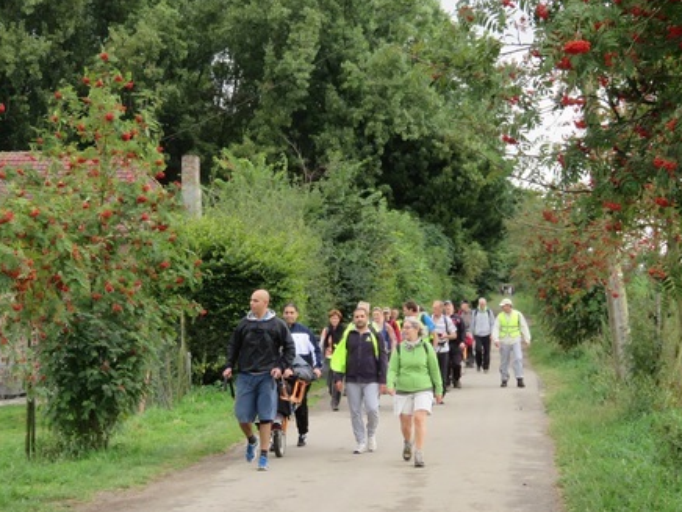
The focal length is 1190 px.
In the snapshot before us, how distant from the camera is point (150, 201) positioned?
13.2 metres

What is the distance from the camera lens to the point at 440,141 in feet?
134

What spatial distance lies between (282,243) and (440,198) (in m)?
20.9

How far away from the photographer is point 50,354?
1347 cm

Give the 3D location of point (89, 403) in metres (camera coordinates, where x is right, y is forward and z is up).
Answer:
(-2.82, 13.42, -1.65)

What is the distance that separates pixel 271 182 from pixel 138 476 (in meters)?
17.1

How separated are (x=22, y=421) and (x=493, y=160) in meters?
13.3

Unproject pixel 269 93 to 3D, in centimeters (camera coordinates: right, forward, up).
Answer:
(-242, 4011, 552)

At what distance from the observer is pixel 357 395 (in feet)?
48.2

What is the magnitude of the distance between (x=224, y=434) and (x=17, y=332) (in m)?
5.08

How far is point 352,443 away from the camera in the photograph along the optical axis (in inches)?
612

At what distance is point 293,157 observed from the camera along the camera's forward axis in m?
40.4

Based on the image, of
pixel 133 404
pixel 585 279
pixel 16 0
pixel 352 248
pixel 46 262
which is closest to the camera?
pixel 46 262

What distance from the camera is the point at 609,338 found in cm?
2384

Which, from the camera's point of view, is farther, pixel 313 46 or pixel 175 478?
pixel 313 46

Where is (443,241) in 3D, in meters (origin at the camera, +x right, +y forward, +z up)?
(3.83, 44.39, 0.53)

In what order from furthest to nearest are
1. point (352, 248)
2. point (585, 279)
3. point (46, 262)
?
point (352, 248)
point (585, 279)
point (46, 262)

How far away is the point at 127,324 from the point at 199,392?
8391mm

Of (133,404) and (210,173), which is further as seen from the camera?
(210,173)

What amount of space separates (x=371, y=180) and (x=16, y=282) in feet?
99.7

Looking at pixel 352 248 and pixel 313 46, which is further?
pixel 313 46

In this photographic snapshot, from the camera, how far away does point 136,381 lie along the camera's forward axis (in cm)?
1365

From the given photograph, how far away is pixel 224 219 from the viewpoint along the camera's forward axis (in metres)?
24.0
